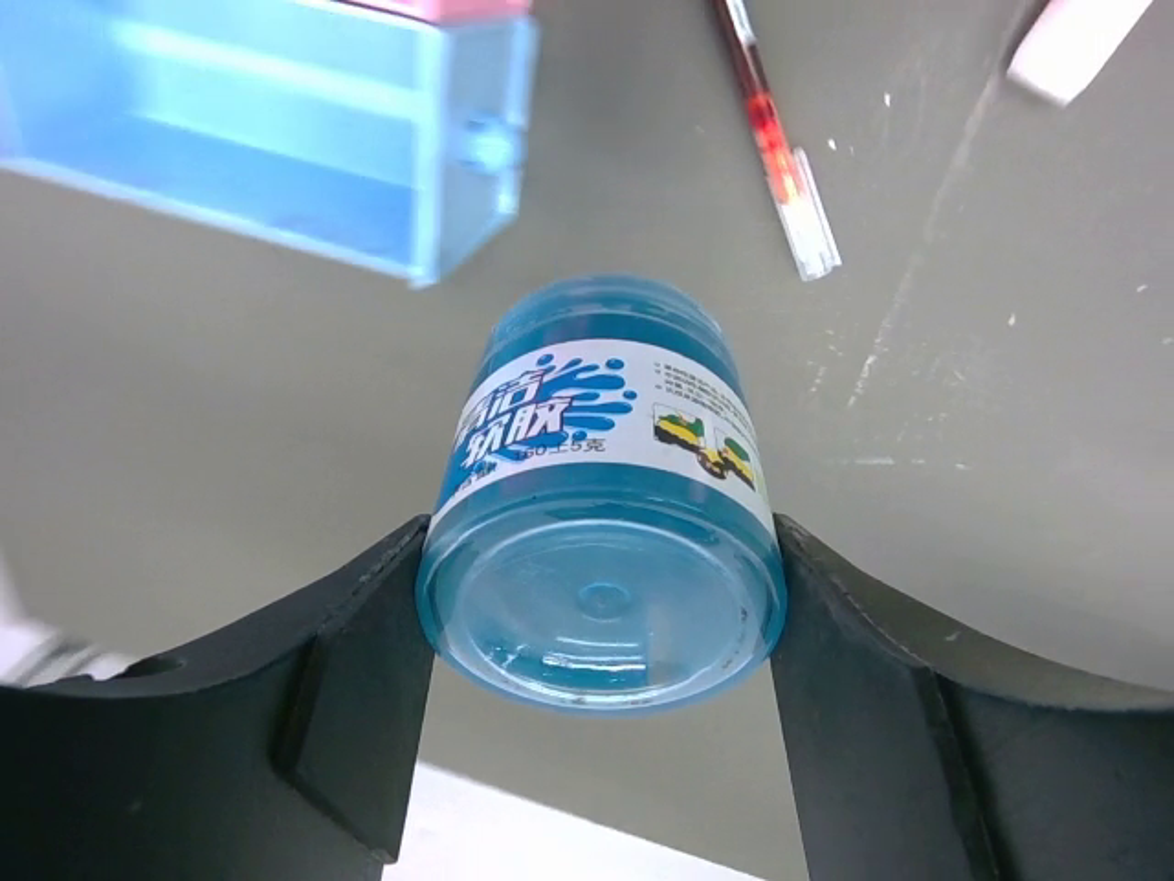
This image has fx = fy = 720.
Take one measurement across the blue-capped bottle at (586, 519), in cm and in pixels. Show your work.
True span ≈ 8.3 cm
Endpoints: (539, 293), (627, 713)
Span in the image = √((627 − 539)² + (713 − 293)²) = 429 px
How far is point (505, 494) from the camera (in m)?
0.106
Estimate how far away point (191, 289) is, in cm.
34.8
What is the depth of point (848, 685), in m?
0.091
